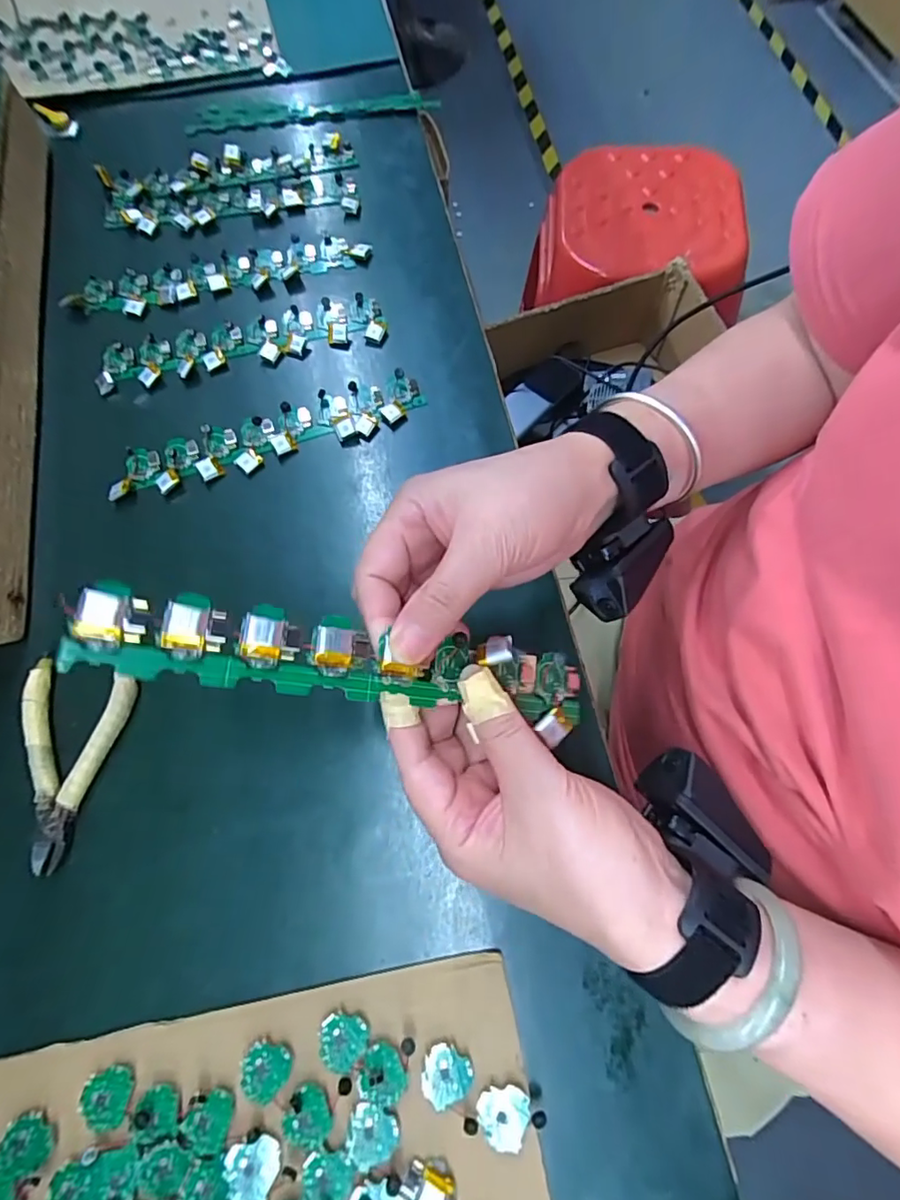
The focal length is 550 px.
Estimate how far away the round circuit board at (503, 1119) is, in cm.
26.7
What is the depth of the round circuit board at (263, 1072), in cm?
27.2
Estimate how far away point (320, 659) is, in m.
0.223
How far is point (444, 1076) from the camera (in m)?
0.268
